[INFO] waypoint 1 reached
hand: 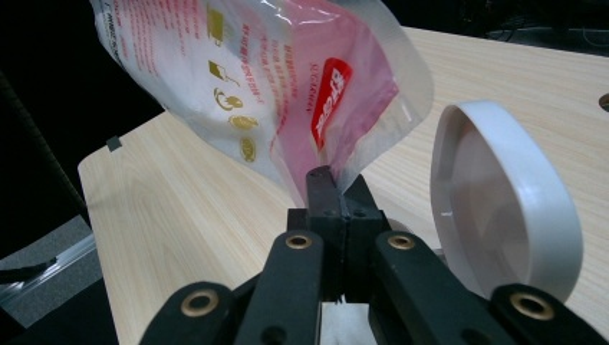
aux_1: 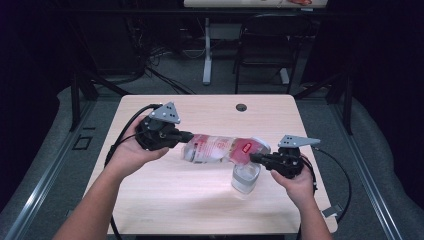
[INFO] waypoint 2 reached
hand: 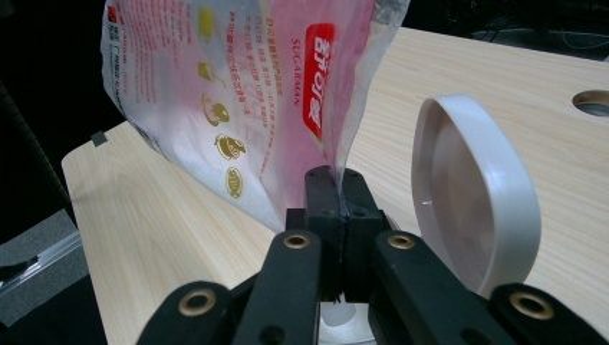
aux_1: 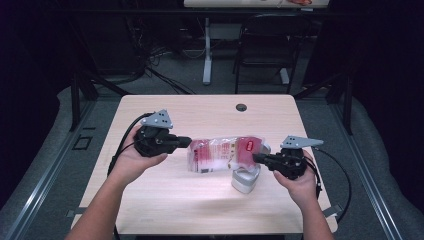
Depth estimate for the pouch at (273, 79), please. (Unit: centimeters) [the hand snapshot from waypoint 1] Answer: 12.6 centimetres
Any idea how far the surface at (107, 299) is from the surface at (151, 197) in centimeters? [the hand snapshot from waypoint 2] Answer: 12.9 centimetres
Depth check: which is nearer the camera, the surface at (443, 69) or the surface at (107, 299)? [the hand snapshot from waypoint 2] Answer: the surface at (107, 299)
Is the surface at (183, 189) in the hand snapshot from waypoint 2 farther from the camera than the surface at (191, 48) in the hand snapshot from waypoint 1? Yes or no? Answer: yes
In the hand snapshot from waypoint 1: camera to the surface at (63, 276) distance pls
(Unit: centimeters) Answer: 117.0 centimetres
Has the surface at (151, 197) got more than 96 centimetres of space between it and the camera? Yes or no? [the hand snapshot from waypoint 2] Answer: no
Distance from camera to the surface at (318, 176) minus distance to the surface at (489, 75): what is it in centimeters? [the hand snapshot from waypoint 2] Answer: -30.5 centimetres
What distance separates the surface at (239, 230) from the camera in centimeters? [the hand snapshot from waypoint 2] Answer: 32.2 centimetres
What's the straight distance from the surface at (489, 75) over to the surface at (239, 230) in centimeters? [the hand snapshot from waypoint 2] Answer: 37.4 centimetres
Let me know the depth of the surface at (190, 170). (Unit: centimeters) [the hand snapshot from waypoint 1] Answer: 42.7 centimetres
